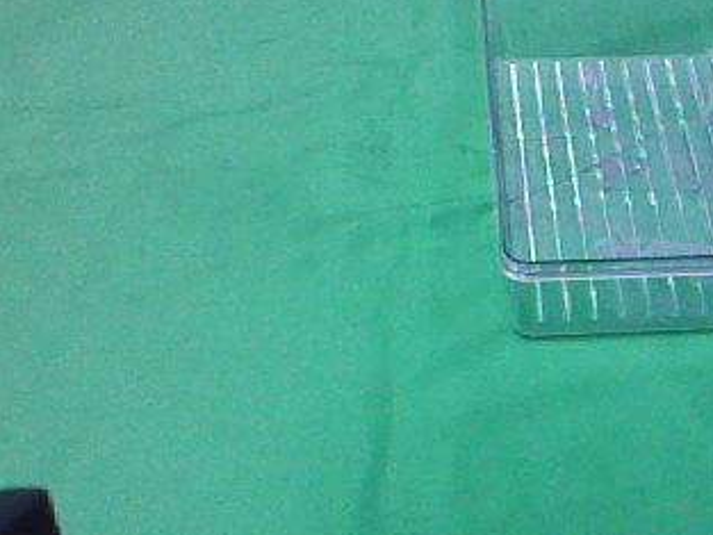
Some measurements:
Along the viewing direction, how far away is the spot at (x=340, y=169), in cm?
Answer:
~50.8 cm
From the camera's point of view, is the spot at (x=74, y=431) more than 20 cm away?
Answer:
yes
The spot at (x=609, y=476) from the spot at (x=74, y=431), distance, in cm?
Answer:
~19.5 cm
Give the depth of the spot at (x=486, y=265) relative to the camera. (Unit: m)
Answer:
~0.465 m
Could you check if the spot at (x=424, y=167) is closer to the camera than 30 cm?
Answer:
no
